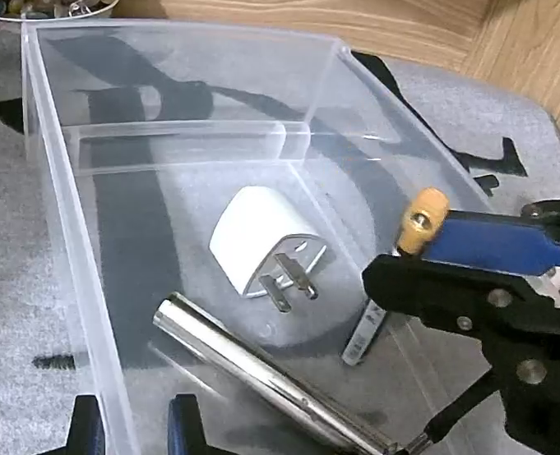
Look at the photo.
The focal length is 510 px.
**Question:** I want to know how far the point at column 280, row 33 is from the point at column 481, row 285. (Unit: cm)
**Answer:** Around 16.3 centimeters.

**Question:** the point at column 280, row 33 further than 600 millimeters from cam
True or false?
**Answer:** False.

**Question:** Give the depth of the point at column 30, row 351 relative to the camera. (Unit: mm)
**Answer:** Around 160 millimeters.

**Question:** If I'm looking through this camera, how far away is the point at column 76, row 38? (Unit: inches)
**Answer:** Around 7.6 inches.

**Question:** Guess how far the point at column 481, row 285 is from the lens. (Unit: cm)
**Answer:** Around 13.2 centimeters.

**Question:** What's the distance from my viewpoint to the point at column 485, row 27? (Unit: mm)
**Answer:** Around 524 millimeters.

